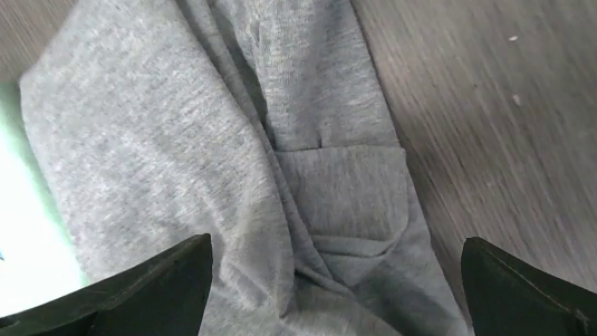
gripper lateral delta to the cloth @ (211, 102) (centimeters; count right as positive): -4.4
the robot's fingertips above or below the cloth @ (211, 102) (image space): below
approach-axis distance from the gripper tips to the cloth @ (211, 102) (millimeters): 42
